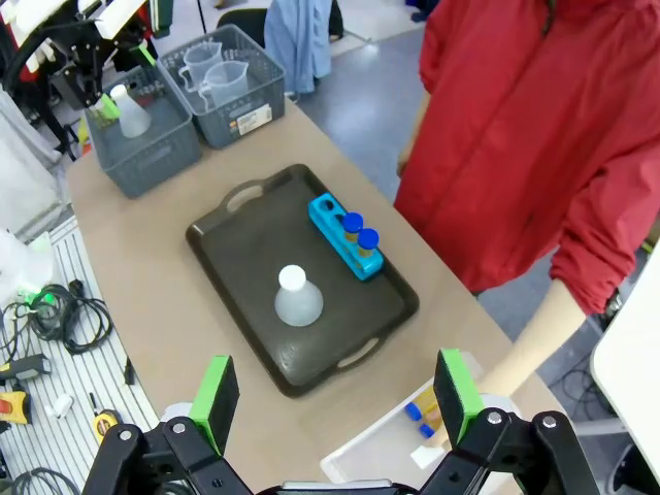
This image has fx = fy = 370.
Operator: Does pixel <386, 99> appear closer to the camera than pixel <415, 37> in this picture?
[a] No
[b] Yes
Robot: b
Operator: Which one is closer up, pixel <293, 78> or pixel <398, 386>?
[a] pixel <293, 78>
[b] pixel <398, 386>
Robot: b
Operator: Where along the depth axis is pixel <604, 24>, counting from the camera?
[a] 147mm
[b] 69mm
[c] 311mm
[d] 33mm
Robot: c
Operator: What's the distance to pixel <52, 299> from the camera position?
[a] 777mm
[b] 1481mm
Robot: a
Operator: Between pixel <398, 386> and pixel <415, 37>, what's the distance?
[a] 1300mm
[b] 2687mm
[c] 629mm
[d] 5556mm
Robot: b
